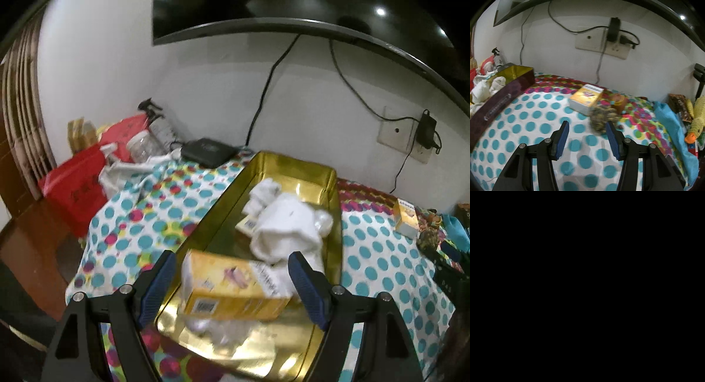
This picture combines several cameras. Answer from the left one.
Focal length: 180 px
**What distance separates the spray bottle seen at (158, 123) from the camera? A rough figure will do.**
Somewhere near 42 cm.

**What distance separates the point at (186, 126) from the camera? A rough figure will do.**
Somewhere near 47 cm.

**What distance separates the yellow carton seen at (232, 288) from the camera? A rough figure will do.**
Somewhere near 12 cm.

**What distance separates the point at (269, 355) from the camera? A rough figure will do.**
Somewhere near 12 cm.

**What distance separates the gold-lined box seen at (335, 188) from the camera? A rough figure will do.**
Somewhere near 26 cm.

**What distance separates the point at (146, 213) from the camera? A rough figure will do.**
Somewhere near 28 cm.

